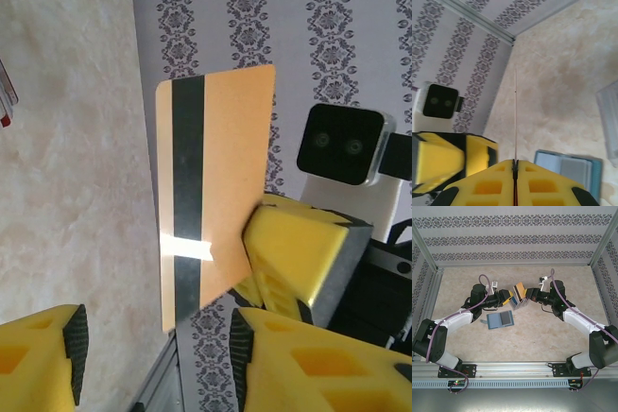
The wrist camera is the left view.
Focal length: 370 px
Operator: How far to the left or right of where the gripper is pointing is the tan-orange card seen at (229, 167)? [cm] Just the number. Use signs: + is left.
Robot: -2.4
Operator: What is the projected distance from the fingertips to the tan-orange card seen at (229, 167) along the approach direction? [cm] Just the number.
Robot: 4.9
